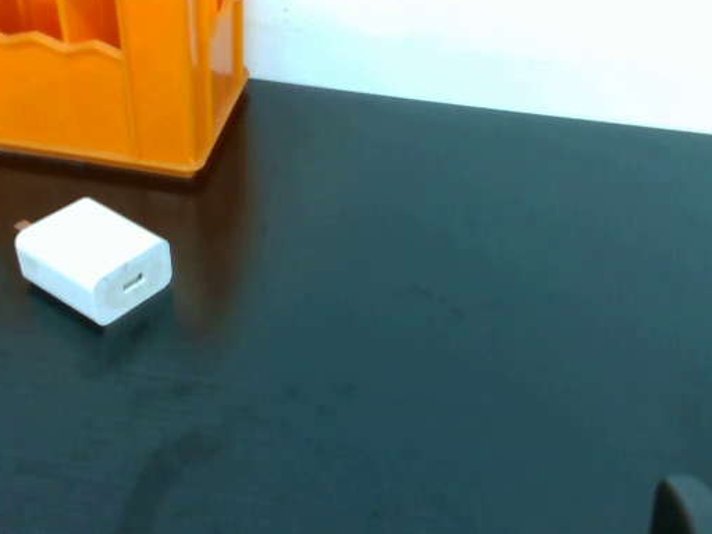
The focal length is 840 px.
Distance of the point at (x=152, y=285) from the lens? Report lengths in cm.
~41.8 centimeters
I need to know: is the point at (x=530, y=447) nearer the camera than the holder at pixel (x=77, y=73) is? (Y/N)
Y
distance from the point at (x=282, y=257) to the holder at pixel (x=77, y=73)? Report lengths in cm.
~14.9 centimeters
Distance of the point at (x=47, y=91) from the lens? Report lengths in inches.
~18.8 inches
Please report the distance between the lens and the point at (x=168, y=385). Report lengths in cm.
~37.6 centimeters
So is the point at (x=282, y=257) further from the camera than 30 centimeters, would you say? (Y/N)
Y
